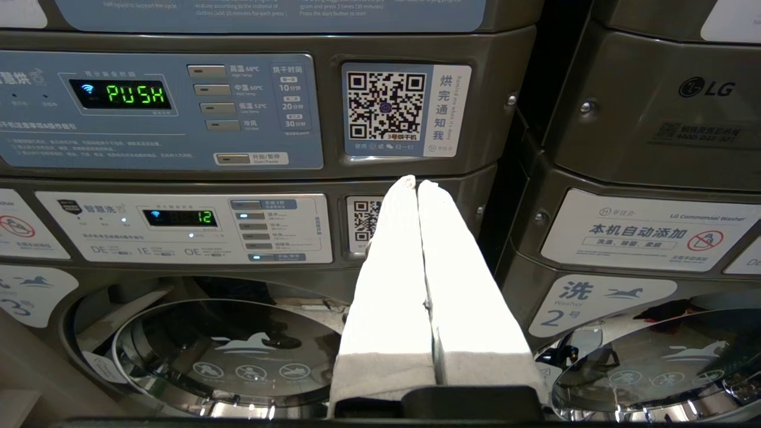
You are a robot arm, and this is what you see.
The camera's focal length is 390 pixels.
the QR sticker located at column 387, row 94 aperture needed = 6.3 centimeters.
